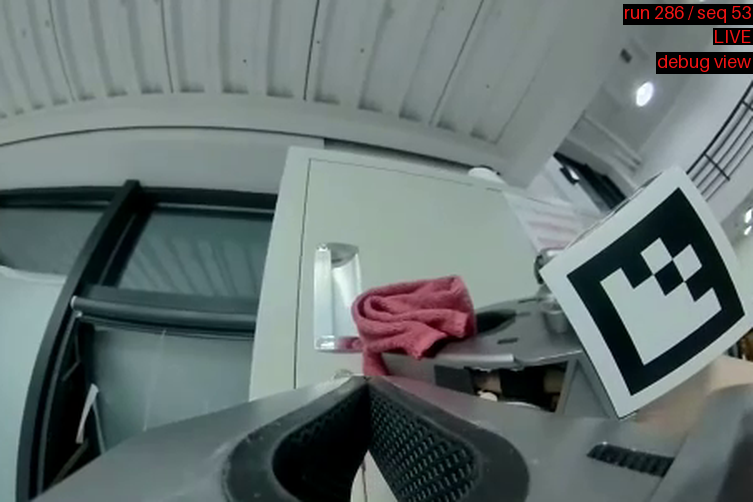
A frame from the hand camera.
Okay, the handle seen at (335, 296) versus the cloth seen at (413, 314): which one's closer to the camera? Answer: The cloth
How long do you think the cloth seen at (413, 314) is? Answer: About 0.07 metres
